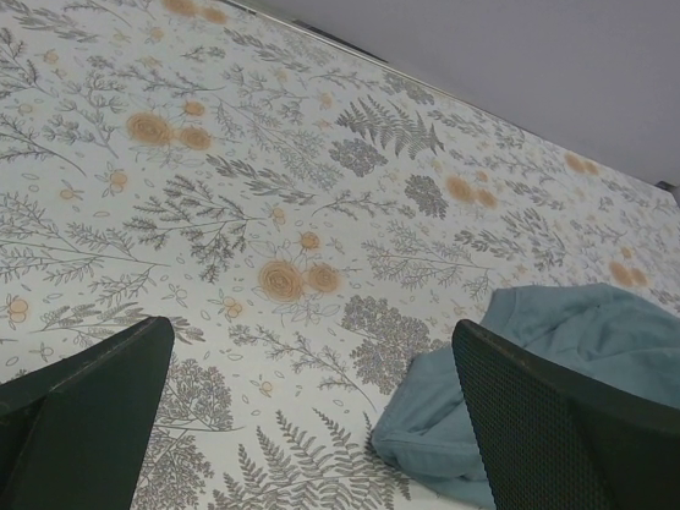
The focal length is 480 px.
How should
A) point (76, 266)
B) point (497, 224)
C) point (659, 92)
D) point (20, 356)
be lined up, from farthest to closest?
point (659, 92) > point (497, 224) > point (76, 266) > point (20, 356)

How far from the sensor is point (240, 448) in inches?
12.41

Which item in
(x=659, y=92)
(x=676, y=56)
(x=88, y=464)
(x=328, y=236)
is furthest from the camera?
(x=659, y=92)

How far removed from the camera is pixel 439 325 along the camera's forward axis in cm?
45.8

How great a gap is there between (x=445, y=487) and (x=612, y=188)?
24.22 inches

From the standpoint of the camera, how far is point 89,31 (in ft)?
1.49

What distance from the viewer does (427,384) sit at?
40.1 centimetres

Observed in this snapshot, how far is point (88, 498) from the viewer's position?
0.304ft

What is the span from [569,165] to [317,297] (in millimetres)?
539

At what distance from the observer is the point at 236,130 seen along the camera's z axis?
1.550ft

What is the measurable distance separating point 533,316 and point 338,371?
241mm

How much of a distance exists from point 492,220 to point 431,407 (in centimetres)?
28.4

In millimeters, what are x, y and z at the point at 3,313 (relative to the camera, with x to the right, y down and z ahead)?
(-215, 37, 291)

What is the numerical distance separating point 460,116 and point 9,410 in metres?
0.69

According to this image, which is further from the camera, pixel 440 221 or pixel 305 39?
pixel 305 39

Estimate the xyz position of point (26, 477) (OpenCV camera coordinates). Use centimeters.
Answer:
(-5.0, 3.6, 7.2)

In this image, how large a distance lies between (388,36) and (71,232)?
512mm

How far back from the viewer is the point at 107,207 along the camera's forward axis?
0.36m

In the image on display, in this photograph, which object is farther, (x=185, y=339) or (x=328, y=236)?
(x=328, y=236)

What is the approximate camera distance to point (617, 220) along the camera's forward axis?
2.410 feet

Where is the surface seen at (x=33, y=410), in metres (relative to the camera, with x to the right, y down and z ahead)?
(-0.051, 0.026, 0.075)

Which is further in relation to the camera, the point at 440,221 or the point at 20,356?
the point at 440,221

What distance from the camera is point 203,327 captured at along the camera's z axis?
34.9cm
